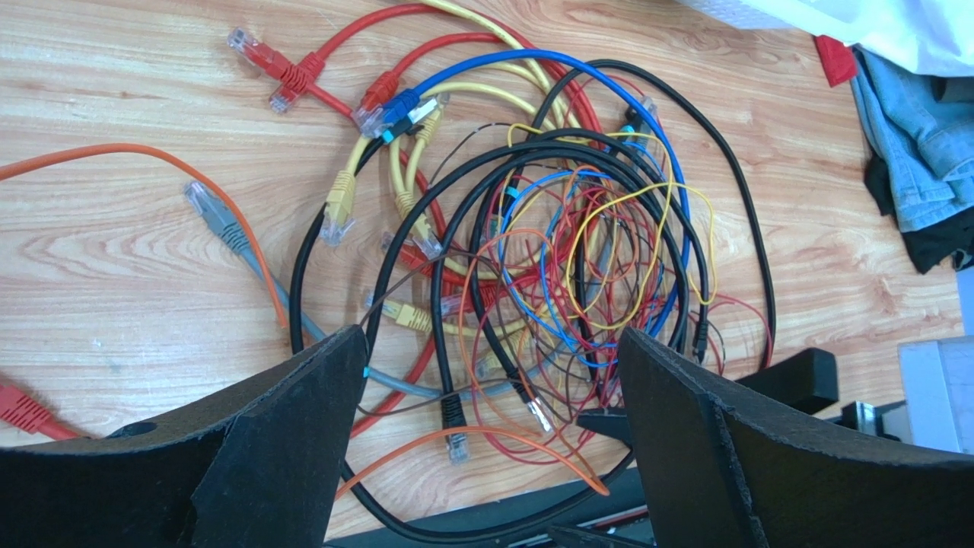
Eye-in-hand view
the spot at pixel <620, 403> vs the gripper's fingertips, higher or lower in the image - lower
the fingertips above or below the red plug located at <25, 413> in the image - above
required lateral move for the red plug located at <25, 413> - left
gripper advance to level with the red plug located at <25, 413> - 14 mm
